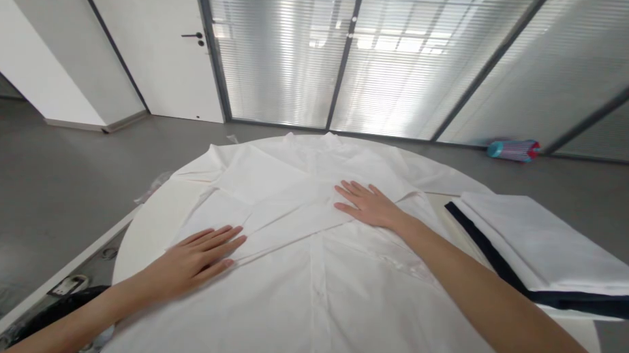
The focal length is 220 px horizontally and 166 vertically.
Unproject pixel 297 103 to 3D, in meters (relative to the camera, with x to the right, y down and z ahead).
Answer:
(-0.393, -2.195, 4.798)

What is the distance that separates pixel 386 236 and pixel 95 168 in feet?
7.311

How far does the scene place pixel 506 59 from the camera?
2.296m

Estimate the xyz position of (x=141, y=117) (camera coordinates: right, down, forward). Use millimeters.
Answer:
(-1935, -873, 2209)

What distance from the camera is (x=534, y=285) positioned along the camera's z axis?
1.059 feet

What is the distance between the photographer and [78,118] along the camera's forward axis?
181.1cm

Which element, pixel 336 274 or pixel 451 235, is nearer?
pixel 336 274

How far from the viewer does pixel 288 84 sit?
3765 millimetres

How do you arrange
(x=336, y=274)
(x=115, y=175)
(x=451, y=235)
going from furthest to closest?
(x=115, y=175)
(x=451, y=235)
(x=336, y=274)

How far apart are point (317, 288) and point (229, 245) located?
16.1 centimetres

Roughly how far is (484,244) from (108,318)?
0.555 metres

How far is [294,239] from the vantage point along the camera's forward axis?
389mm

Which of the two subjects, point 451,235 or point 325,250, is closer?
point 325,250

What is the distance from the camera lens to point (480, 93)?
7.547 ft

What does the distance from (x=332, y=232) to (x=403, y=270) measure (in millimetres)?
130

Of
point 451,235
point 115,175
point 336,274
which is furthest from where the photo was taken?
point 115,175

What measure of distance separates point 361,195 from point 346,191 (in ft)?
0.113

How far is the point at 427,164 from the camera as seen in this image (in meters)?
0.651

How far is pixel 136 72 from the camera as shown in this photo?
1.851 meters

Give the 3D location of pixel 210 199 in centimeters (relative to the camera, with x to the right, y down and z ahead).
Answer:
(-22.4, 6.4, 44.6)

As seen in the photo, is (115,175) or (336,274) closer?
(336,274)

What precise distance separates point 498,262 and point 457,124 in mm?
2457

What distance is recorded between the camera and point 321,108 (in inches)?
118.88
